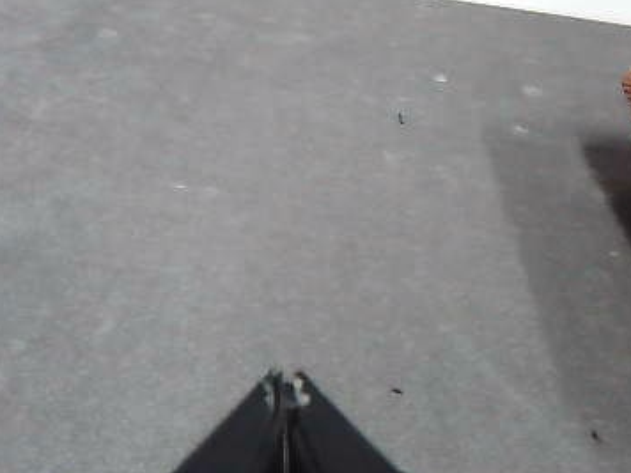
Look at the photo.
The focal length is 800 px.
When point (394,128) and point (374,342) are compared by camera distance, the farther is point (394,128).
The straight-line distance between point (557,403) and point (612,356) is 4.3 cm.
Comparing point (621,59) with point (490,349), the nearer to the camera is point (490,349).
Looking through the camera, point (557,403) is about 31.1 cm away.
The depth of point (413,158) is 46.3 cm.
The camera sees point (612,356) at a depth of 33.8 cm.
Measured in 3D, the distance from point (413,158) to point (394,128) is 3.6 cm.
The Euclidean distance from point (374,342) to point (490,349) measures 4.8 cm.
